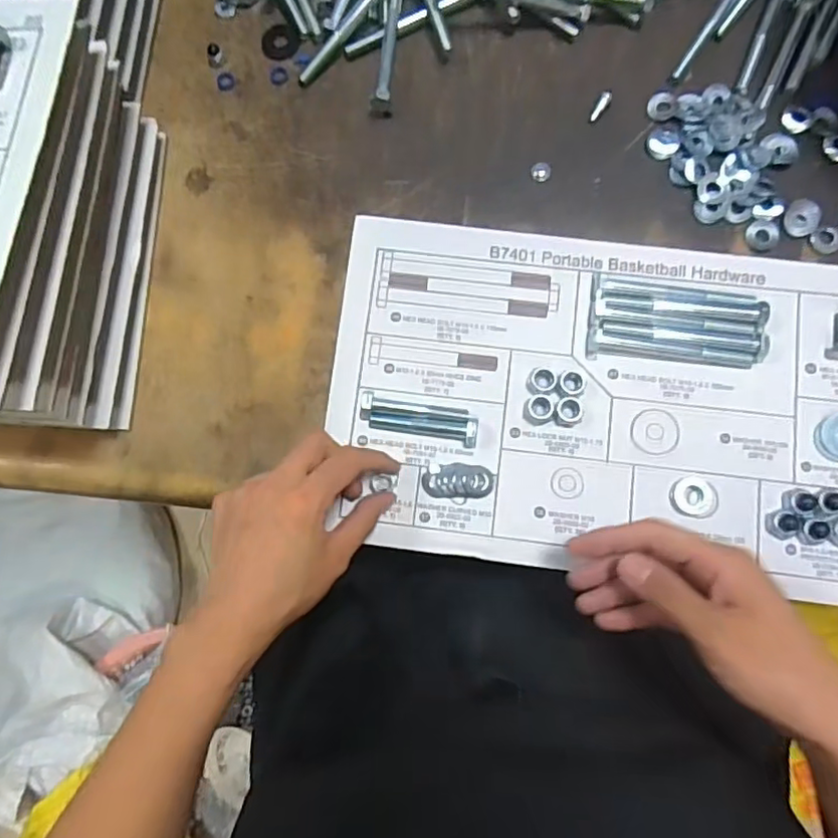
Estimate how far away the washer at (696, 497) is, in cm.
39.5
